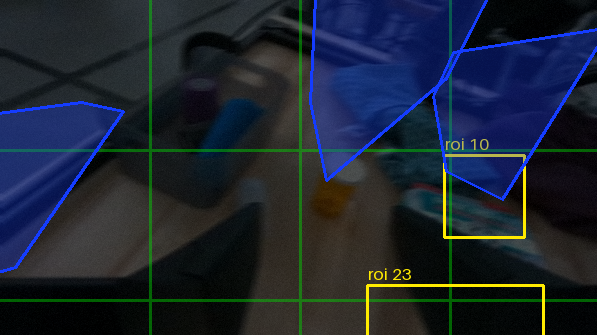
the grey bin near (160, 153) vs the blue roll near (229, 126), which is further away The blue roll.
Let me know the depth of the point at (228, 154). Approximately 270 mm.
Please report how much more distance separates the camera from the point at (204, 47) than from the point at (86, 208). Approximately 116 mm.
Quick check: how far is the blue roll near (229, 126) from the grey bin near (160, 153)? Approximately 78 mm.
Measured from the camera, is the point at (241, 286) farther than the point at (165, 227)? No.
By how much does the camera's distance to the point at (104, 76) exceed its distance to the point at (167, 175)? Approximately 1494 mm.
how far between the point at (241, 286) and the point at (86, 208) Approximately 278 mm.
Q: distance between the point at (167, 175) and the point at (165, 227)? Approximately 50 mm.
